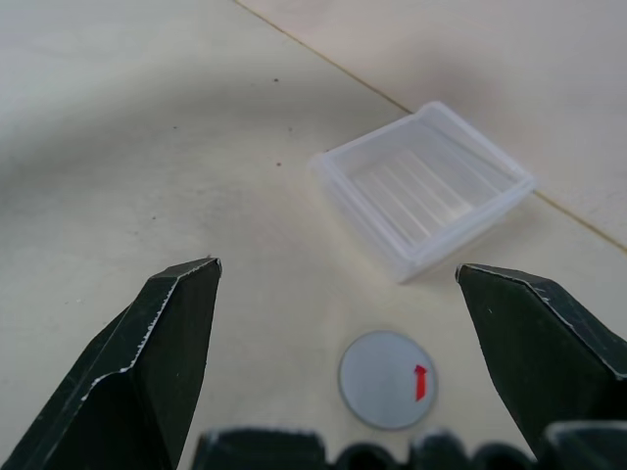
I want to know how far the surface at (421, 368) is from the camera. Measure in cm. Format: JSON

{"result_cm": 18.5}

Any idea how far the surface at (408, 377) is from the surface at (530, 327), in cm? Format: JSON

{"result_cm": 12.1}

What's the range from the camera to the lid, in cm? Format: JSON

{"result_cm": 18.2}

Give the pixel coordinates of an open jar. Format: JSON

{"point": null}

